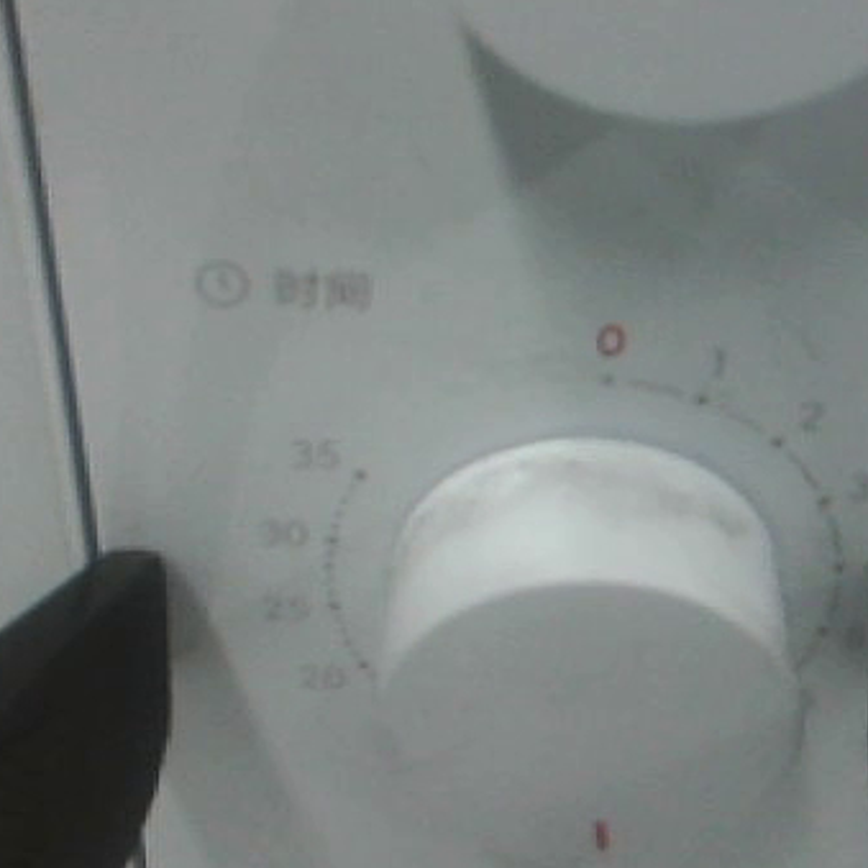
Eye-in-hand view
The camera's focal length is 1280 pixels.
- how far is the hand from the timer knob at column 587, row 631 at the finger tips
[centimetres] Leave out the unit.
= 1.9
